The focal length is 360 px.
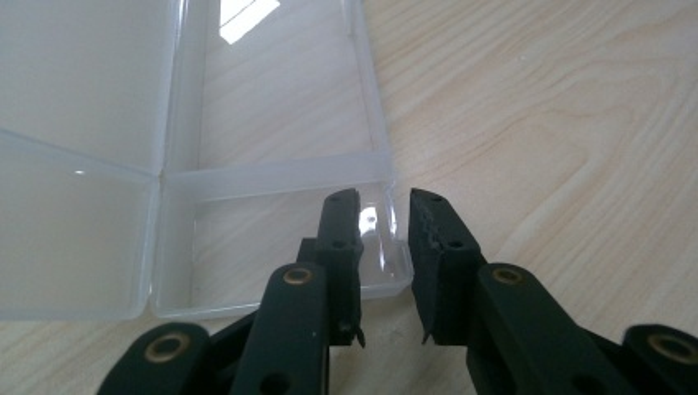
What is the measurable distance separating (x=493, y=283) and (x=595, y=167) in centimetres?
9.6

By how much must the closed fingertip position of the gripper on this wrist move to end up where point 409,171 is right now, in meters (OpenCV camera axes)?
(0.012, -0.017, 0.018)

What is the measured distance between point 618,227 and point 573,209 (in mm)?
15

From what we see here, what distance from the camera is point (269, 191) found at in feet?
0.356

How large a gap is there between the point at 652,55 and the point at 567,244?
0.345ft

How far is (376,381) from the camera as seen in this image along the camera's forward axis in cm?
10.4

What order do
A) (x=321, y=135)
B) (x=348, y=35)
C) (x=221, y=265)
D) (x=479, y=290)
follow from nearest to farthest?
(x=479, y=290)
(x=221, y=265)
(x=321, y=135)
(x=348, y=35)

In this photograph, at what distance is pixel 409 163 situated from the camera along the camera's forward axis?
133mm

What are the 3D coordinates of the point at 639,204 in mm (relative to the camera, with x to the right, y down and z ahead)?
(104, 3, 127)

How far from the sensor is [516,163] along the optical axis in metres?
0.134

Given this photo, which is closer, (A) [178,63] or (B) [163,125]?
(B) [163,125]

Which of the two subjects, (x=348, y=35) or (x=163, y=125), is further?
(x=348, y=35)

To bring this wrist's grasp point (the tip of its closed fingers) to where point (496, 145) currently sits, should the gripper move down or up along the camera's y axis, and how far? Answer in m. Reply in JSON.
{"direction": "up", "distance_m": 0.027}

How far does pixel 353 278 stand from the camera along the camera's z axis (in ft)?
0.246

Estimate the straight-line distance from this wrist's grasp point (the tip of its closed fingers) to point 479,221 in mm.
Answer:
37

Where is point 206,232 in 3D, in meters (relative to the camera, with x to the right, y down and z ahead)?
(-0.044, 0.011, 0.110)

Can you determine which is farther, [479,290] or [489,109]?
[489,109]

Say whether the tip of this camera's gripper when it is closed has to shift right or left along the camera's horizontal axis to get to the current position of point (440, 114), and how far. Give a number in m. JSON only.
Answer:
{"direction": "right", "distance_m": 0.027}

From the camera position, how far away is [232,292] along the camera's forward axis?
10.4 cm

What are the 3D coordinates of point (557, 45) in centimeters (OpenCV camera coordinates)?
(9.3, -6.8, 15.9)

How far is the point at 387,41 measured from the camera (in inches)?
6.25

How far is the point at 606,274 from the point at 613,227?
17 mm

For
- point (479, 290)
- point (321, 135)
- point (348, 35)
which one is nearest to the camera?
point (479, 290)

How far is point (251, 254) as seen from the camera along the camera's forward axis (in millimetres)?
119

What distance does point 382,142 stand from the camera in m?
0.134

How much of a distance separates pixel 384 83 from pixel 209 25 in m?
0.086

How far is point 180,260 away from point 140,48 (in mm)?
108
